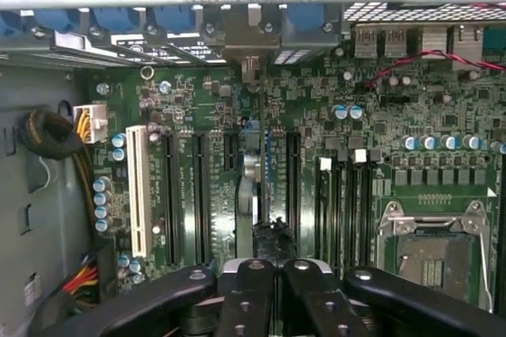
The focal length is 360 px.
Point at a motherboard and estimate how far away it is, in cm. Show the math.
Pixel: (381, 172)
Edge pixels: (93, 152), (501, 174)
Size in the image = √((501 − 93)² + (174 − 152)²) = 409 px
Physical size ≈ 27.3 cm
Depth = focal length × physical size ÷ size in the image = 360 × 27.3 ÷ 409 = 24.0 cm
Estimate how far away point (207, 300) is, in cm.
9.4
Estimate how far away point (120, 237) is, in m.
0.24
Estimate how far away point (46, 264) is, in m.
0.20
